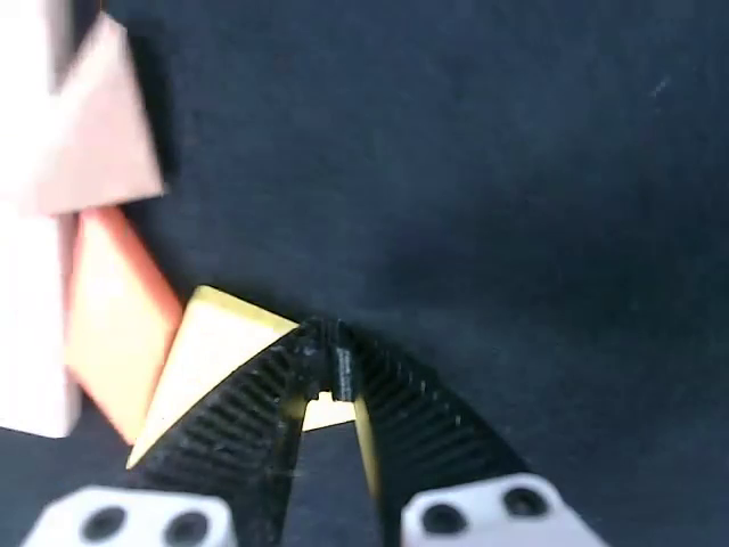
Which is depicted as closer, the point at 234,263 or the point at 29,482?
the point at 234,263

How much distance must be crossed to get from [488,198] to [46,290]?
109mm

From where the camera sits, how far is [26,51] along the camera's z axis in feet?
0.34

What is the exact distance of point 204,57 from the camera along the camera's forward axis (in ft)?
0.34

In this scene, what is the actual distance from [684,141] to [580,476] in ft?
0.33

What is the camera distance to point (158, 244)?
127 mm

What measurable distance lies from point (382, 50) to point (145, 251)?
2.93 inches

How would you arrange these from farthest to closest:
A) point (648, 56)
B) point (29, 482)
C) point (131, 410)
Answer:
point (29, 482) > point (131, 410) > point (648, 56)

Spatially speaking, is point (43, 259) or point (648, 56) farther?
point (43, 259)

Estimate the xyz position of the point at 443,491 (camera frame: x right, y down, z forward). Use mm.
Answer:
(11, 34, 80)

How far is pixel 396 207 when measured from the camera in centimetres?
11.8

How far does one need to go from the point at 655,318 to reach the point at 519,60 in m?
0.07

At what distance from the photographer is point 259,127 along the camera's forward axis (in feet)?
0.36

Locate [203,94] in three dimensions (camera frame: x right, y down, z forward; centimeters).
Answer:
(-3.6, -3.8, 10.9)

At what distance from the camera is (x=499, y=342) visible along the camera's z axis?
5.30 inches

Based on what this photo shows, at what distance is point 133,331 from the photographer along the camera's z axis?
132mm

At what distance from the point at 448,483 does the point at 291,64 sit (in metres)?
0.09

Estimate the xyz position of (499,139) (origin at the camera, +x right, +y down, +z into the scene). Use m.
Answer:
(0.026, -0.029, 0.109)

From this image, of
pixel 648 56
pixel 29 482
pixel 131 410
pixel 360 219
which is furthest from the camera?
pixel 29 482

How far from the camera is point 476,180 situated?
11.4 cm

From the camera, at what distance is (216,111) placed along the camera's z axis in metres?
0.11

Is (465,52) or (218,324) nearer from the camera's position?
(465,52)

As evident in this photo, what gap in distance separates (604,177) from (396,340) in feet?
0.21
